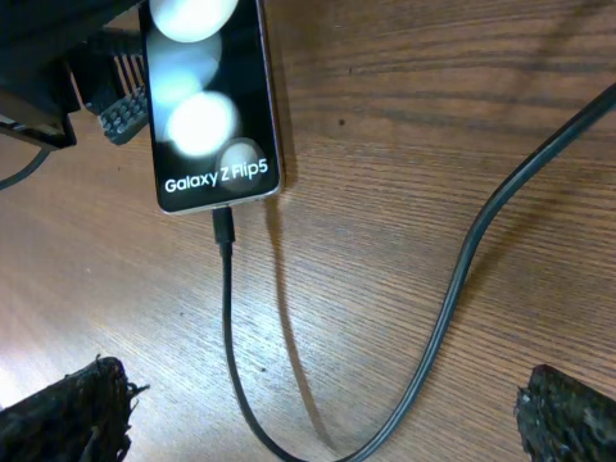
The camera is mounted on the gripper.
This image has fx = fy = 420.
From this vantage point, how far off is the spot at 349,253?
7.4 in.
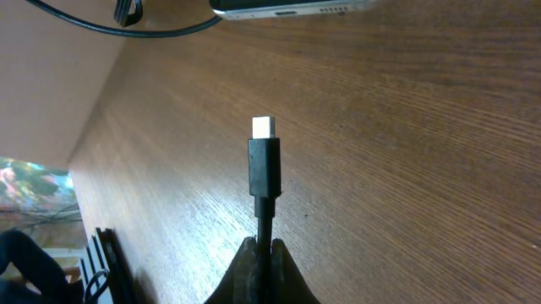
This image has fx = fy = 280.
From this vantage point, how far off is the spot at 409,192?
6.5 in.
